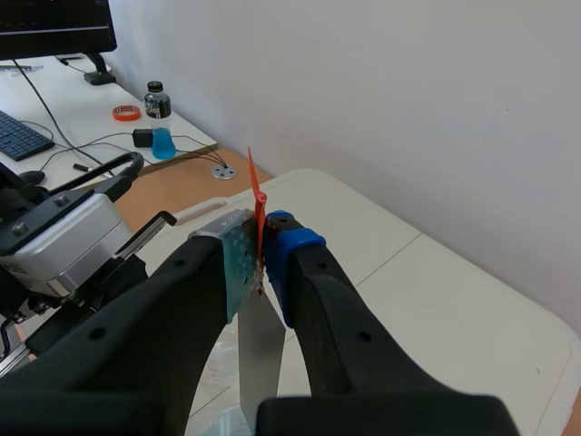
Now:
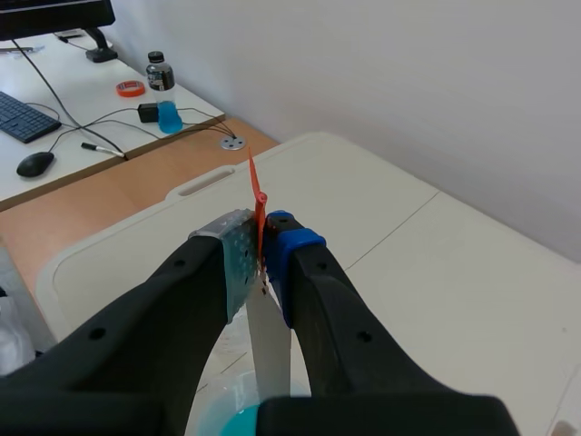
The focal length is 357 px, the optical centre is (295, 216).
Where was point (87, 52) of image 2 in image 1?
[85, 74]
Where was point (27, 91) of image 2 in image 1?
[23, 109]
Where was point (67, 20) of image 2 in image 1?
[70, 44]
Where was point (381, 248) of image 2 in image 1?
[364, 286]
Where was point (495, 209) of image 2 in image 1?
[473, 251]
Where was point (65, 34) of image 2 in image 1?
[66, 56]
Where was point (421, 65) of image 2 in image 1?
[407, 114]
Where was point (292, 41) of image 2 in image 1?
[287, 81]
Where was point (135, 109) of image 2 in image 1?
[130, 133]
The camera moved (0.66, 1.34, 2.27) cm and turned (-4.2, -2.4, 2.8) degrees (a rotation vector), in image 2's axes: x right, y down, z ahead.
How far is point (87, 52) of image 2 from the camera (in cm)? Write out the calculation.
Match in image 1: (85, 74)
Lens distortion: small
With the camera's turn undone = (85, 74) rotated by (4.2, 2.4, -2.8) degrees = (91, 57)
Disparity in y = 57 − 52 = 5 px, too small to triangulate
Depth ≈ 146.0 cm
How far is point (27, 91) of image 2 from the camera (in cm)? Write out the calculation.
Match in image 1: (23, 109)
Lens distortion: small
With the camera's turn undone = (23, 109) rotated by (4.2, 2.4, -2.8) degrees = (35, 97)
Disparity in x = 35 − 27 = 8 px, too small to triangulate
Depth ≈ 122.1 cm
